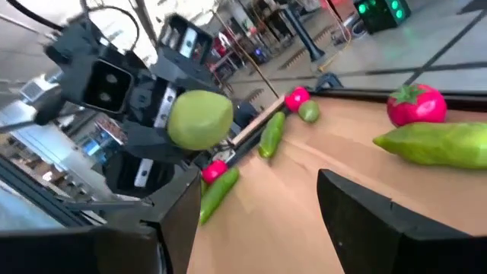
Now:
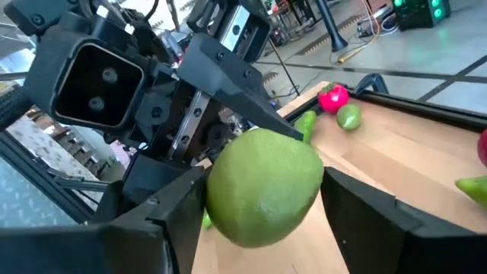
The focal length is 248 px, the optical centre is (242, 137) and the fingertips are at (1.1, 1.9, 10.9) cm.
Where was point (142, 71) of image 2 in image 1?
[131, 75]
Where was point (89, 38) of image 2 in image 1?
[98, 56]
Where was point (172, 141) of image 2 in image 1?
[154, 121]
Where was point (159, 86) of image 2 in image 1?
[143, 84]
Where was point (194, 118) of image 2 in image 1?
[168, 102]
